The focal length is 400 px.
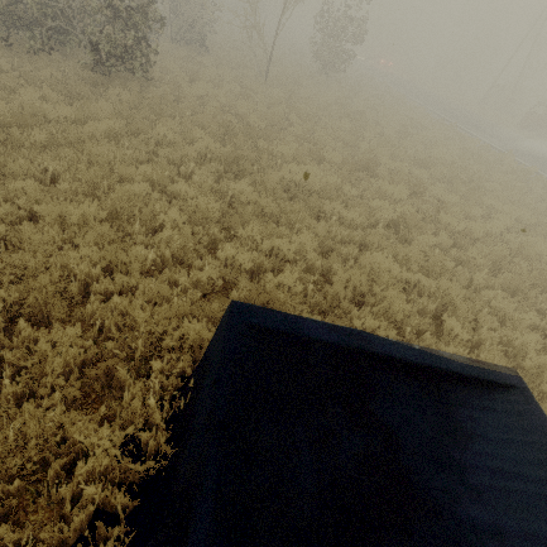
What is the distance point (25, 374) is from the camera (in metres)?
4.10

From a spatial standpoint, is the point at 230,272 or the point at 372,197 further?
the point at 372,197

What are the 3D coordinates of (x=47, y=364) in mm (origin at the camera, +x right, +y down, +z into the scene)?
(-2258, 908, 3940)

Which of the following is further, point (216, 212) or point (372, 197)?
point (372, 197)

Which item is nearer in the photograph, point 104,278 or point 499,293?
point 104,278

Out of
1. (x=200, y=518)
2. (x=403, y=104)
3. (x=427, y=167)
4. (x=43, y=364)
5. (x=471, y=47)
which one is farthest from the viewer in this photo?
(x=471, y=47)

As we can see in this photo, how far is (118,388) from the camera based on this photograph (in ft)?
13.7

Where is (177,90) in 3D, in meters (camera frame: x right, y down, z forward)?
(-3.28, -6.21, 13.76)

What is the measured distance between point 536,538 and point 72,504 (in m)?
3.47

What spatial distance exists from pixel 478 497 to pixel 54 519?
3282 mm

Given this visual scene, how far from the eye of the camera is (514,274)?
880 cm

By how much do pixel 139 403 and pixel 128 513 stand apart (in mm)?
908

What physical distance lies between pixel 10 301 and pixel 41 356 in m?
1.02

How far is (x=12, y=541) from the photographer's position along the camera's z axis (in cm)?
275

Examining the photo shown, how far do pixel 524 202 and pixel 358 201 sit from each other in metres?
8.46

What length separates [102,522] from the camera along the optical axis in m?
3.17

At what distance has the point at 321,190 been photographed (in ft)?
32.1

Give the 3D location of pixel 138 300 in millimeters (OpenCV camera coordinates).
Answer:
(-1764, 348, 5195)

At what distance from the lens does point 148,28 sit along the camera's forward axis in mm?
13369

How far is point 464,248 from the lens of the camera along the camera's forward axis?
995 cm

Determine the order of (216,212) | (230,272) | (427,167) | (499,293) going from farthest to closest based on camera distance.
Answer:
(427,167), (499,293), (216,212), (230,272)

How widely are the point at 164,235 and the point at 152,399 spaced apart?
307 centimetres
